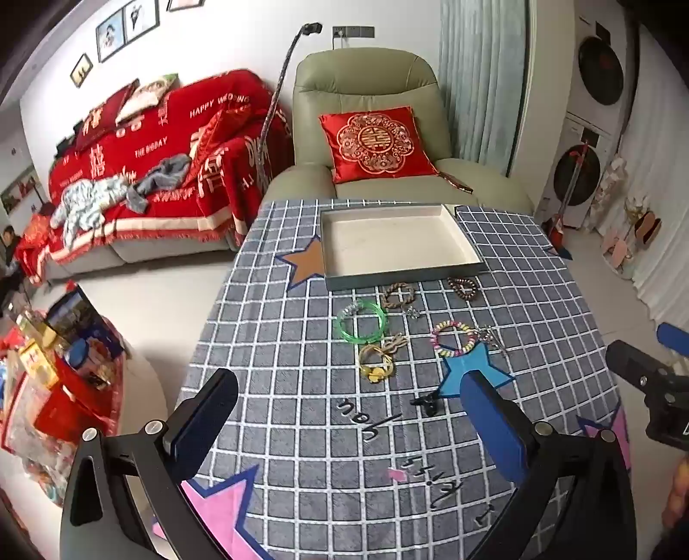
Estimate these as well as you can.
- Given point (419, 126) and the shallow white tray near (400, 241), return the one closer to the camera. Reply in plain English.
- Of point (419, 126) and the shallow white tray near (400, 241), the lower depth value goes to the shallow white tray near (400, 241).
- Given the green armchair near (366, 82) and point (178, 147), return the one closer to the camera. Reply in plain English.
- Of the green armchair near (366, 82) and point (178, 147), the lower depth value goes to the green armchair near (366, 82).
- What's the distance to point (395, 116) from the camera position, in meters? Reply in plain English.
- Point (395, 116) sits 0.96 m from the camera.
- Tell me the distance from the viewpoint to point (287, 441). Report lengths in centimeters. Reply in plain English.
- Point (287, 441) appears at a camera distance of 29 cm.
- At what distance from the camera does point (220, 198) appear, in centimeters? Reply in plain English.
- Looking through the camera, point (220, 198) is about 93 cm away.
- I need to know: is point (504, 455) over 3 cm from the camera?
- Yep
